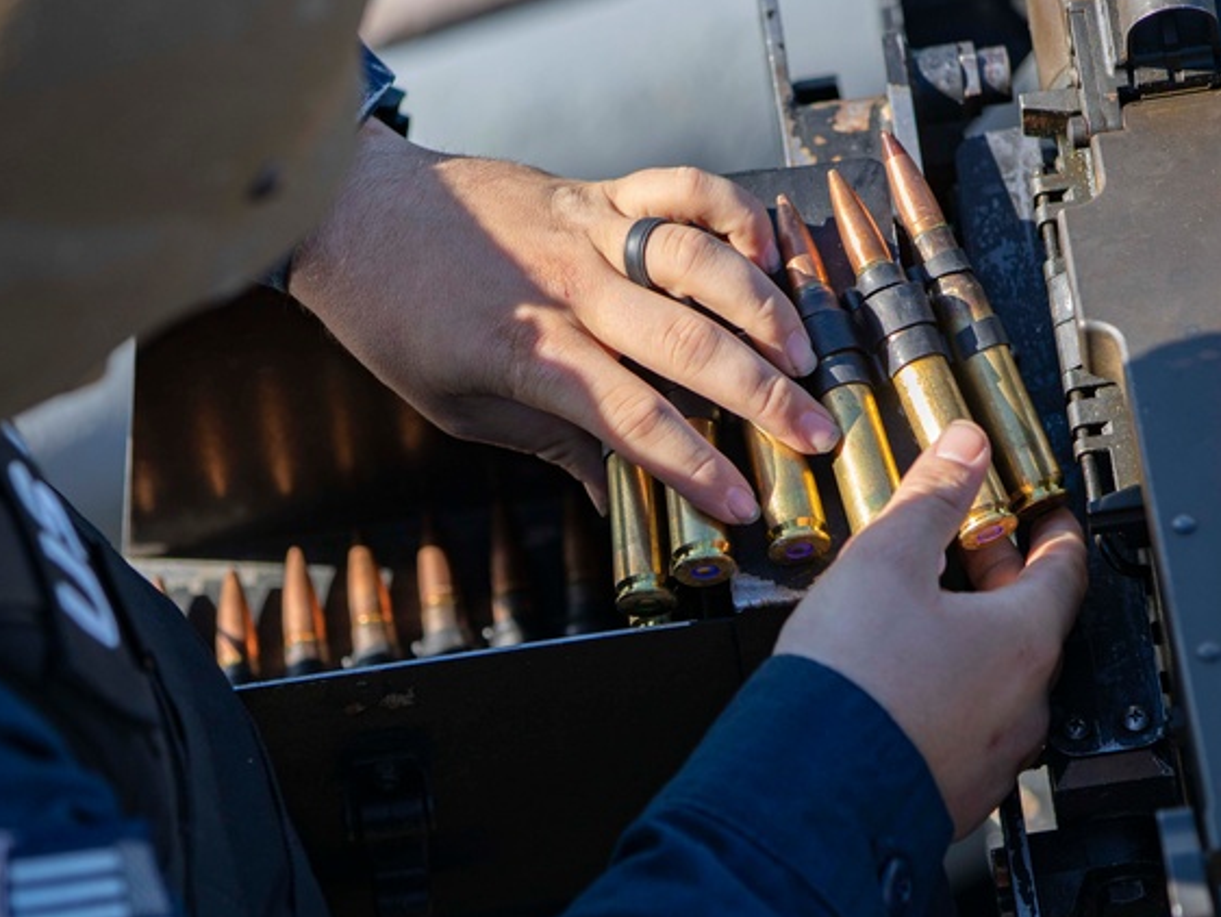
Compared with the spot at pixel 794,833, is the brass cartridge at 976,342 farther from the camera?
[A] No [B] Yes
B
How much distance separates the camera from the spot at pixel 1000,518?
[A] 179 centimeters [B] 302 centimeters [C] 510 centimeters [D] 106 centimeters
D
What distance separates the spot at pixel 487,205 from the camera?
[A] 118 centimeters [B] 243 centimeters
A
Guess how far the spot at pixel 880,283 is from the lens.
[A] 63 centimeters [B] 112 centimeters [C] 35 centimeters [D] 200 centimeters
B
